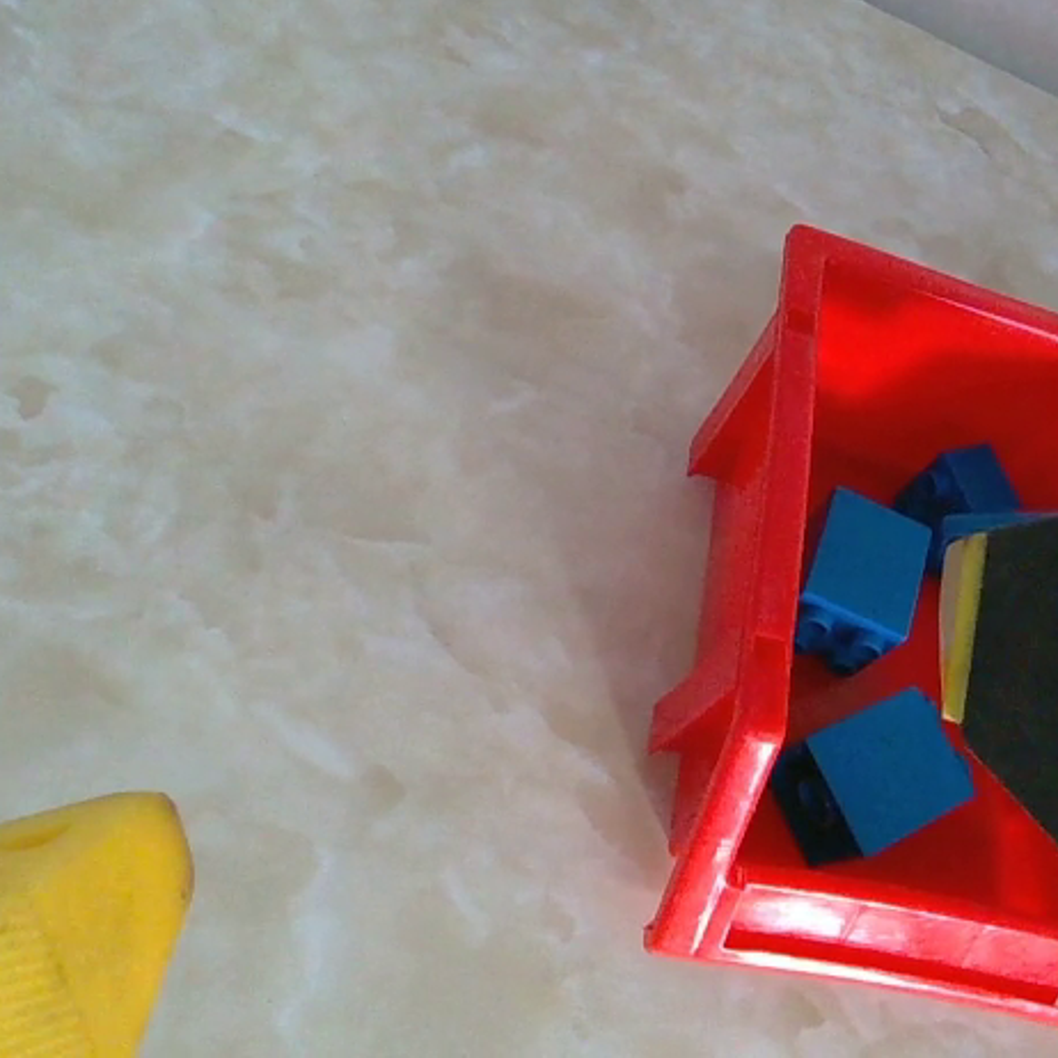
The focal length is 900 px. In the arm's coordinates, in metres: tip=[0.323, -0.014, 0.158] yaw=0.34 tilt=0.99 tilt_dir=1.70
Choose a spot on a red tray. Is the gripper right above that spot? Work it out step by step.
Red tray: at (885, 360)
Spot straight below the gripper: (451, 936)
Error right in the picture ≈ 0.106 m
Error up in the picture ≈ 0.156 m
Picture right, in the arm's axes = (cos(yaw), sin(yaw)) = (cos(0.34), sin(0.34)) = (0.943, 0.333)
Picture up, in the arm's axes = (-sin(yaw), cos(yaw)) = (-0.333, 0.943)
Move = error right * picture right + error up * picture up = 0.106 * (0.943, 0.333) + 0.156 * (-0.333, 0.943) = (0.048, 0.182) m
Target = tip + move = (0.323, -0.014) + (0.048, 0.182) = (0.371, 0.168) m
Length of the move = sqrt(0.048^2 + 0.182^2) = 0.188 m
Lined up (within 0.02 m)? 0.188 >= 0.02, so no
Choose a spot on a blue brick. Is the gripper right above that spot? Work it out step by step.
Blue brick: at (859, 594)
Spot straight below the gripper: (451, 936)
Error right in the picture ≈ 0.098 m
Error up in the picture ≈ 0.086 m
Picture right, in the arm's axes = (cos(yaw), sin(yaw)) = (cos(0.34), sin(0.34)) = (0.943, 0.333)
Picture up, in the arm's axes = (-sin(yaw), cos(yaw)) = (-0.333, 0.943)
Move = error right * picture right + error up * picture up = 0.098 * (0.943, 0.333) + 0.086 * (-0.333, 0.943) = (0.064, 0.114) m
Target = tip + move = (0.323, -0.014) + (0.064, 0.114) = (0.387, 0.100) m
Length of the move = sqrt(0.064^2 + 0.114^2) = 0.131 m
Lined up (within 0.02 m)? 0.131 >= 0.02, so no
